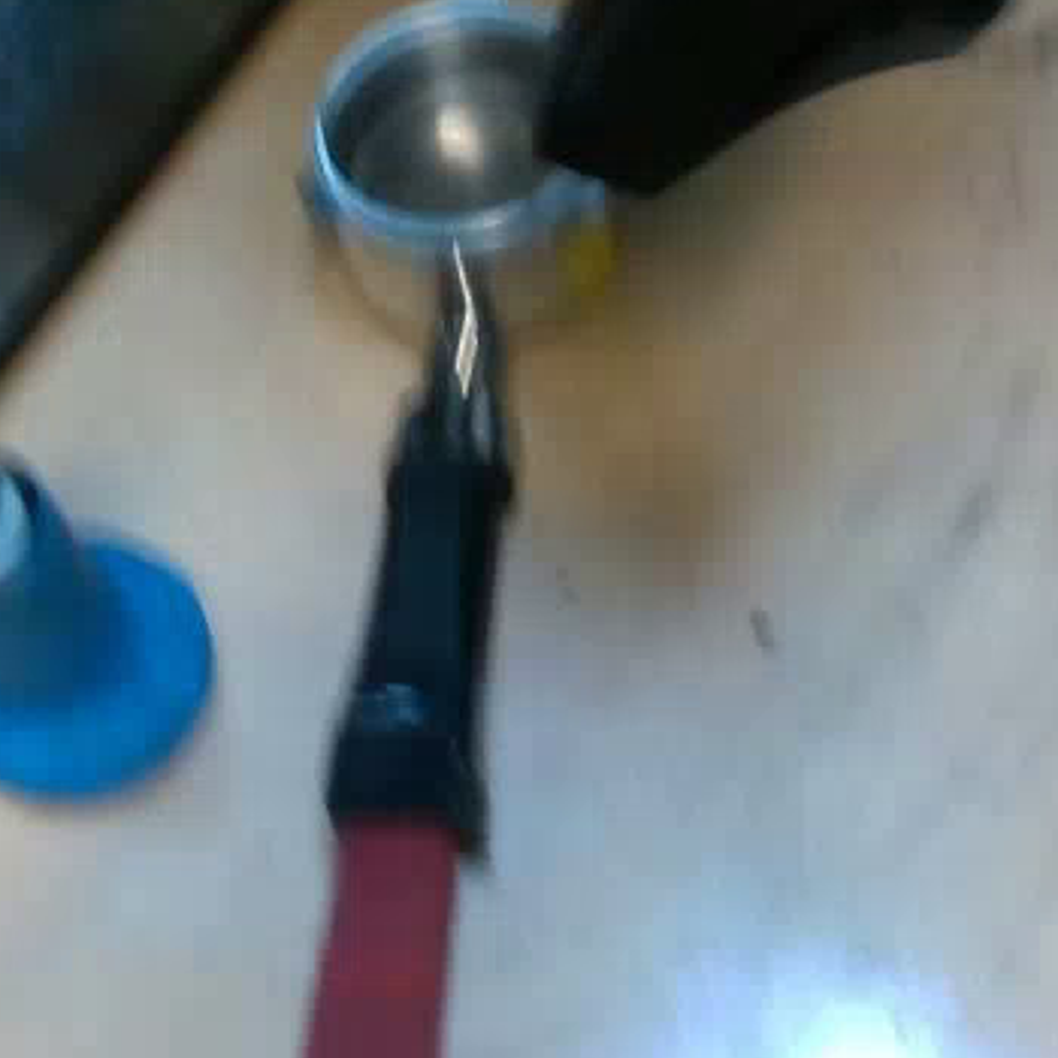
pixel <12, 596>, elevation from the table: 6 centimeters
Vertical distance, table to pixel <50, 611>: 5 centimeters
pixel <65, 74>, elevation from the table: 5 centimeters
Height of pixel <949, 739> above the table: 0 centimeters
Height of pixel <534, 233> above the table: 4 centimeters
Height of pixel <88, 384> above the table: 0 centimeters
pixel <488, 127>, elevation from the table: 2 centimeters
